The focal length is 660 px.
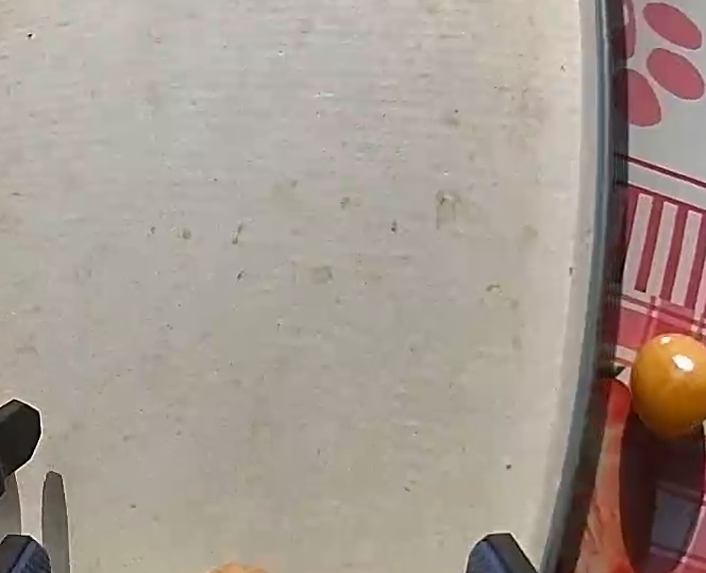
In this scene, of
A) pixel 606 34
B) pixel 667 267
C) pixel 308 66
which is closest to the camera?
pixel 606 34

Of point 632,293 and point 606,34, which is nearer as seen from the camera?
point 606,34

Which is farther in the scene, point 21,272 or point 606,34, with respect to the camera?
point 21,272

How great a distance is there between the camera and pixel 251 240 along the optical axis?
0.159 meters

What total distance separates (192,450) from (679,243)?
12.9 centimetres

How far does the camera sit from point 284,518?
15.0 centimetres

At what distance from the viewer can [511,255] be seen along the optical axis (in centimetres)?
14.5

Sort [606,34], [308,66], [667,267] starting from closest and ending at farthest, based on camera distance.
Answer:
[606,34]
[667,267]
[308,66]

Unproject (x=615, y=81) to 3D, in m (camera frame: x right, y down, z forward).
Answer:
(0.065, -0.051, 0.147)

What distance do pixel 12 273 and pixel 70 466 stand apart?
61mm

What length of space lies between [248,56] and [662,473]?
14.5 centimetres

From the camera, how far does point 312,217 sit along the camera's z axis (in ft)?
0.511

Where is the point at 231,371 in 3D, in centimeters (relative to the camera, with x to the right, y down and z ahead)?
(-3.0, 2.1, 15.7)

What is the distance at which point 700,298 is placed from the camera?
0.450 ft

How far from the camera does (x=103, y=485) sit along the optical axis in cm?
16.2

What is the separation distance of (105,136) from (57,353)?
0.208ft

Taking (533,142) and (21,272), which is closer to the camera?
(533,142)

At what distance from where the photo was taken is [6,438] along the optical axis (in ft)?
0.466

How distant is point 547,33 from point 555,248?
2.11 inches

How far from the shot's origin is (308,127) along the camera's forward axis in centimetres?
15.8

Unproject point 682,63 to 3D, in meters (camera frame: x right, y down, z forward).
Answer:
(0.084, -0.058, 0.144)

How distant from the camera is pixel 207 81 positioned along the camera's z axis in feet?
0.545

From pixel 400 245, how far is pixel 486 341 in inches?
1.15
